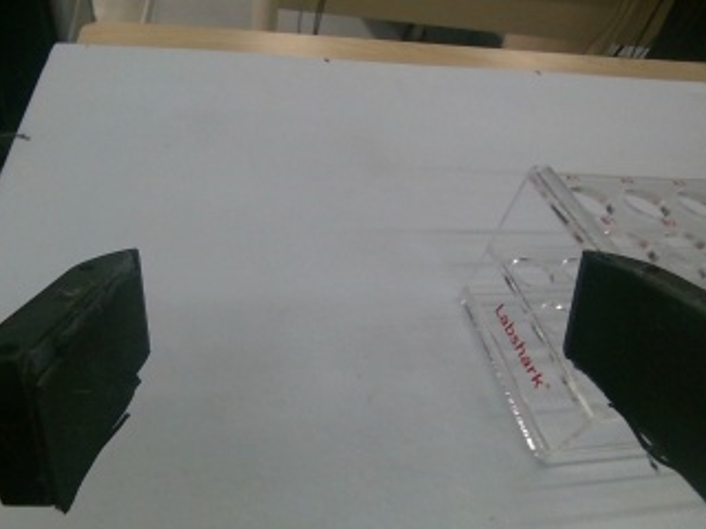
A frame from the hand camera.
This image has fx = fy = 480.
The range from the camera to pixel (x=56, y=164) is 23 cm.
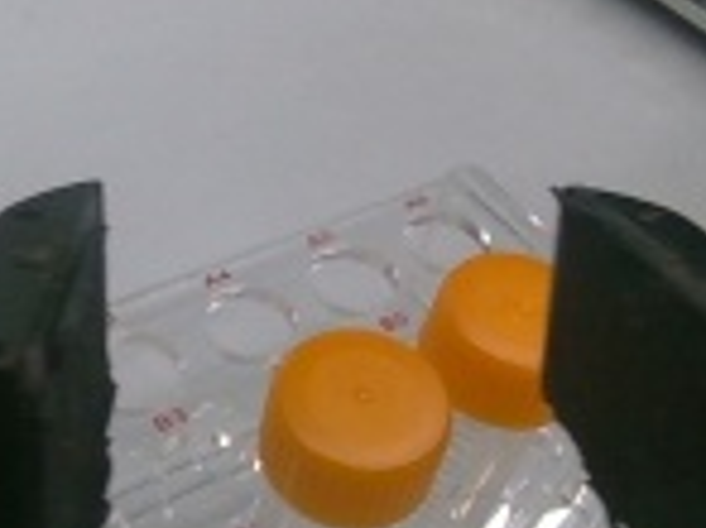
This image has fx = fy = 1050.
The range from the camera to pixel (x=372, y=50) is 38 cm.
